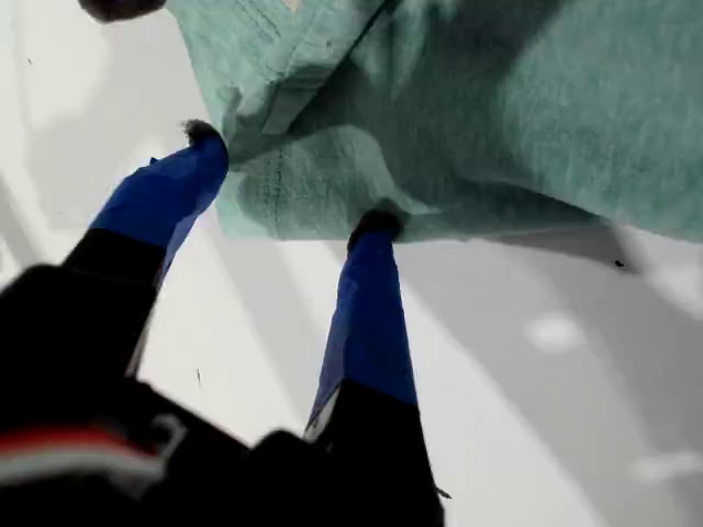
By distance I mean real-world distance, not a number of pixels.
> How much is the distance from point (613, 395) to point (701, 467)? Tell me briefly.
The distance is about 1 inch.
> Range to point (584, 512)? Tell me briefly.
Estimated at 6 inches.
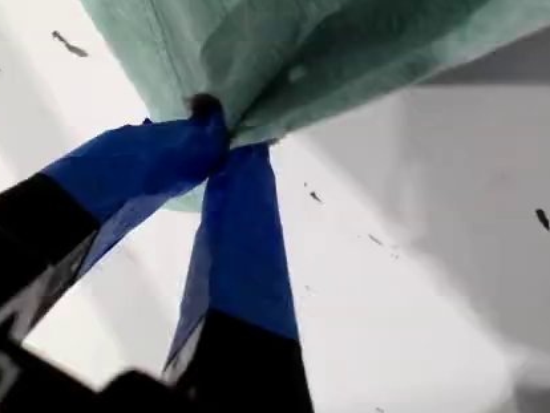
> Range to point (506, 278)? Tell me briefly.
Estimated at 6 inches.
